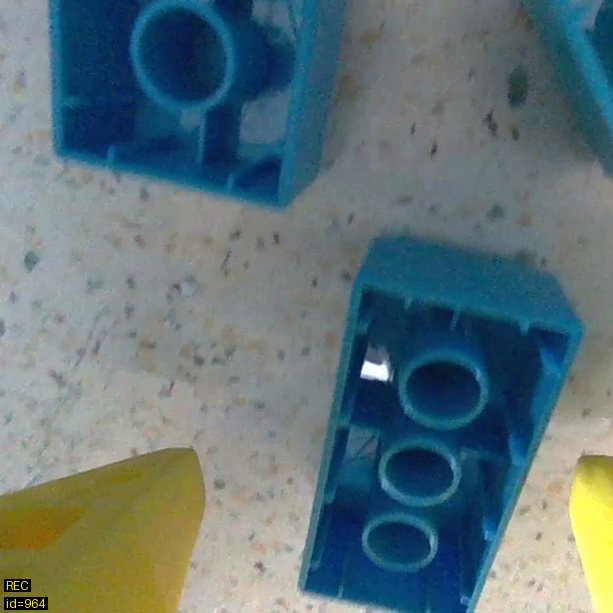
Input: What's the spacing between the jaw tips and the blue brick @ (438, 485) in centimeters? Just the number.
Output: 1.2
